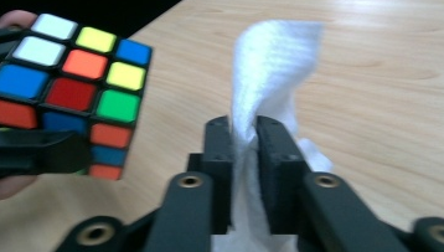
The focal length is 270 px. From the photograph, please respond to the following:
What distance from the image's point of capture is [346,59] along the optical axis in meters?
0.257

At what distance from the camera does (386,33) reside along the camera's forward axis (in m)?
0.264

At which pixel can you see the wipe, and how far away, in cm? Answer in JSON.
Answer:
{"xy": [274, 67], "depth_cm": 10.8}

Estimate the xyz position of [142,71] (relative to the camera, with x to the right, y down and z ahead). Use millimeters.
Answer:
(-38, -26, 128)

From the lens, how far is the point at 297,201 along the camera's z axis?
7.4 centimetres

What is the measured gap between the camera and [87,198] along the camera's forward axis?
238 mm

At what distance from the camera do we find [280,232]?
76 millimetres

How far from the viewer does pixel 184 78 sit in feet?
1.049

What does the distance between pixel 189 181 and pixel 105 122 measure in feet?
0.185

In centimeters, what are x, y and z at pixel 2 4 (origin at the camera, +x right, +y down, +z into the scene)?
(-57.8, -32.1, 69.9)

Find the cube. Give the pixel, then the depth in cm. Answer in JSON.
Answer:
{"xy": [70, 92], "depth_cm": 10.7}

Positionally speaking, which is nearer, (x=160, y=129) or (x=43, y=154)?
(x=43, y=154)

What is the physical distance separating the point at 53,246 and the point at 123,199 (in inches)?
2.51

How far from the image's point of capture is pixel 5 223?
249 mm

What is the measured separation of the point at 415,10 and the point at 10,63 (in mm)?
342

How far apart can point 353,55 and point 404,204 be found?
152 mm

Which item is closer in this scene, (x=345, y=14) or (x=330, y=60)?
(x=330, y=60)

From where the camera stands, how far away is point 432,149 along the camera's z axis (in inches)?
6.87

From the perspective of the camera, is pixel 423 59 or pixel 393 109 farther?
pixel 423 59
